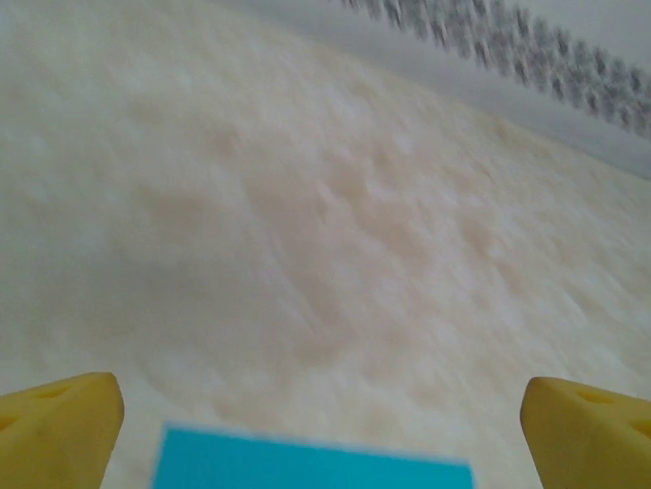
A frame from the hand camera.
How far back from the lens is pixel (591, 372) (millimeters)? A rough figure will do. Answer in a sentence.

From the look of it, pixel (591, 372) is 349 mm from the camera.

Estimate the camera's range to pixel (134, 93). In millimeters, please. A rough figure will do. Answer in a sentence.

The image puts pixel (134, 93) at a depth of 317 mm.

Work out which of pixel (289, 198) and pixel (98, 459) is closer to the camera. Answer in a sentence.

Between pixel (289, 198) and pixel (98, 459), the one closer to the camera is pixel (98, 459).

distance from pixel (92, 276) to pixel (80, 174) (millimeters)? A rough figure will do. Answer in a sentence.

distance from pixel (92, 276) to pixel (80, 174) is roughly 76 mm

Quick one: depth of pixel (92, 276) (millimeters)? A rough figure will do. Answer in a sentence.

From the viewpoint of this photo, pixel (92, 276) is 235 mm away.

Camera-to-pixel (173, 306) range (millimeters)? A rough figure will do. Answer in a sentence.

Measured from the camera, pixel (173, 306) is 244 mm away.

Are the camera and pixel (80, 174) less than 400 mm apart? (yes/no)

Yes

